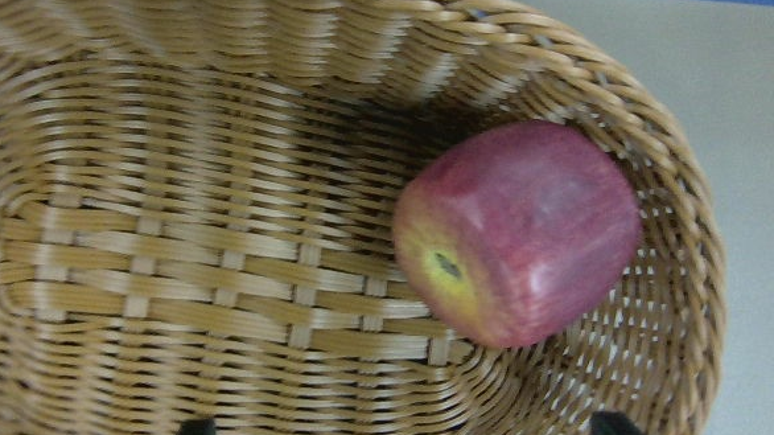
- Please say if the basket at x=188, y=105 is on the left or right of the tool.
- left
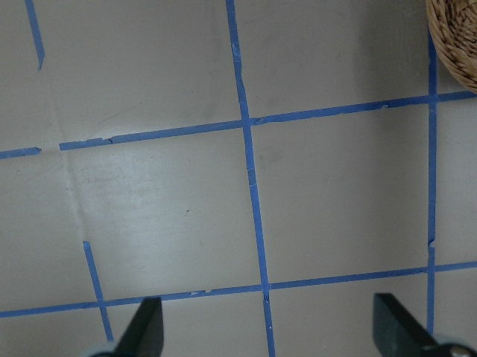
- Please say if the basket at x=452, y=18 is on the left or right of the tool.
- right
